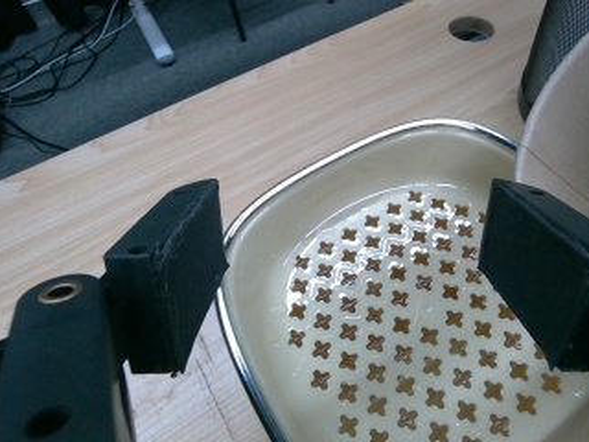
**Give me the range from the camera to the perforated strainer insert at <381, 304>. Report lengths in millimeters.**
160 millimeters

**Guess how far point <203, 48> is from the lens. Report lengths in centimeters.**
161.4 centimeters

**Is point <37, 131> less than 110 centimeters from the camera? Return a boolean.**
false

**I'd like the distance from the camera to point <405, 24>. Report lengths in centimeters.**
44.6 centimeters

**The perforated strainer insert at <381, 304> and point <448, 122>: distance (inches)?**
3.4 inches

